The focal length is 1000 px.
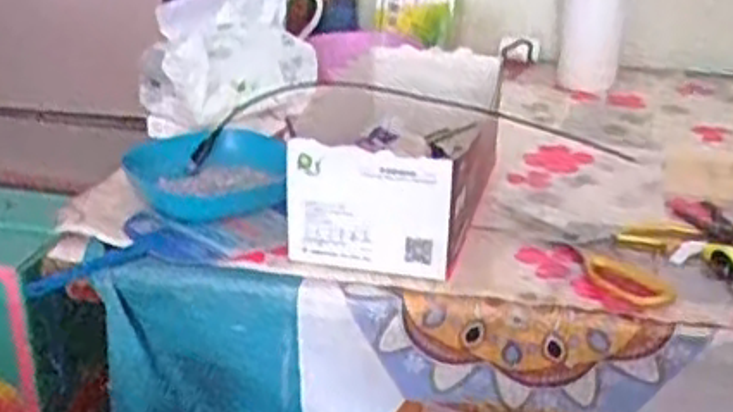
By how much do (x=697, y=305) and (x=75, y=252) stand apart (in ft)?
1.478

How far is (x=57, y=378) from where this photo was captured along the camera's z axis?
93.3 cm

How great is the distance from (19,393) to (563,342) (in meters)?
0.517

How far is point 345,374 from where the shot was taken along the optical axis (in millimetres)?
725

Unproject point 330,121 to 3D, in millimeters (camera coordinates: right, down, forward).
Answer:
(-31, -72, 869)

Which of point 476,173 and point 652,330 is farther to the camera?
point 476,173

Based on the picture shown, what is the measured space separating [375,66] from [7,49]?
1.191 feet

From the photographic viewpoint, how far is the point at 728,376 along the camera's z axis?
66.7 centimetres

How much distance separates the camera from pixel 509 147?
88.8cm

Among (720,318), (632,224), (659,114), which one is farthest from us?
(659,114)

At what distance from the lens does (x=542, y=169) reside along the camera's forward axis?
2.891 ft

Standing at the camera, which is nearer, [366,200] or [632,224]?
[366,200]

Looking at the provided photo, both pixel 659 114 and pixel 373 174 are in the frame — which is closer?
pixel 373 174

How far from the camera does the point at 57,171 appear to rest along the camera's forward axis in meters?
1.011

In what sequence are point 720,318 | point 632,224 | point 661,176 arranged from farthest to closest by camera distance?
point 661,176 > point 632,224 > point 720,318

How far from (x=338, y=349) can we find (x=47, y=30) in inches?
17.11

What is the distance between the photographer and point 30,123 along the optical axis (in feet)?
3.253

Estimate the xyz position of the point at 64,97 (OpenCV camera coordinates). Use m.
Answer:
(-0.288, -0.103, 0.960)

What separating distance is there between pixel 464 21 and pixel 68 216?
50.9 cm

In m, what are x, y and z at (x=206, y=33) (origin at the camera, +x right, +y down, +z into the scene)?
(-0.142, -0.152, 0.898)

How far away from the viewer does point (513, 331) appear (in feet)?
2.245

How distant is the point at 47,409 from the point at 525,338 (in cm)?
48.7

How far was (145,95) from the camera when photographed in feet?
2.993
